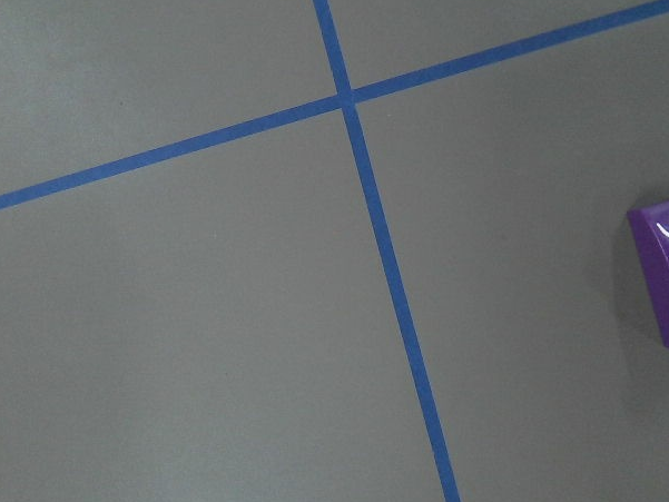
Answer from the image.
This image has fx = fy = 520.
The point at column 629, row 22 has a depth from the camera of 34.7 centimetres.
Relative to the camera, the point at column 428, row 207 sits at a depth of 36.2 centimetres.
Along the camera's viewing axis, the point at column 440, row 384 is 36.3 centimetres out.
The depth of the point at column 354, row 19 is 36.5 centimetres.
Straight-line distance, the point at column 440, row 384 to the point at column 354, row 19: 26.3 centimetres.
